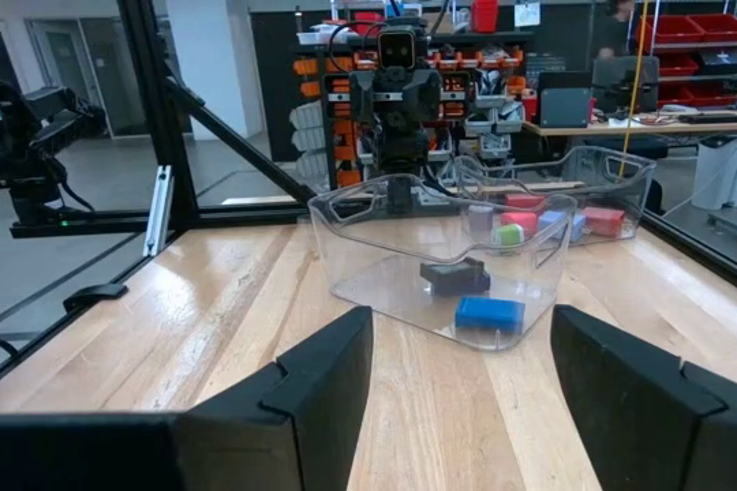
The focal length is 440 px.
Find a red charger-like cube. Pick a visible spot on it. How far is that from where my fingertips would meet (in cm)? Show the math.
Where the fingertips would meet: at (461, 322), depth ≈ 10.9 cm
Red charger-like cube: at (602, 218), depth ≈ 60.3 cm
Forward = object depth - fingertip depth = 60.3 - 10.9 = 49.4 cm
Right of the fingertips ≈ 24.2 cm
Down from the fingertips ≈ -5.7 cm
Distance = sqrt(forward^2 + right^2 + down^2) = sqrt(49.4^2 + 24.2^2 + (-5.7)^2) = 55.3 cm
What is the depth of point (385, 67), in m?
0.558
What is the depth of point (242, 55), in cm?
476.4
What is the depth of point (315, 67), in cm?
252.7
